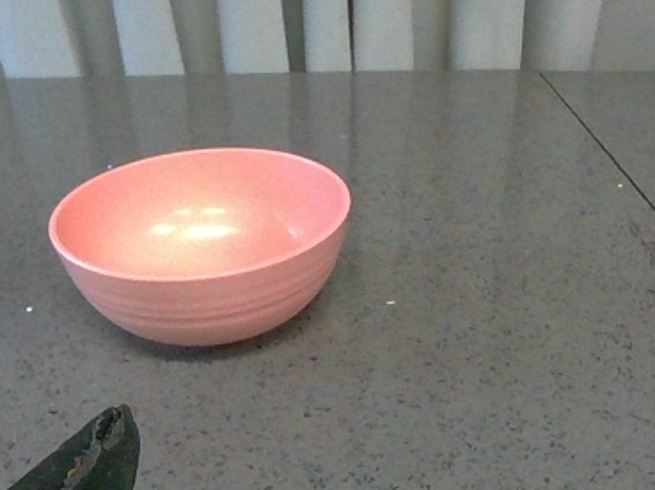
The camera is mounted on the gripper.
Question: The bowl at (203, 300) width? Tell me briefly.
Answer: Probably around 4.5 inches.

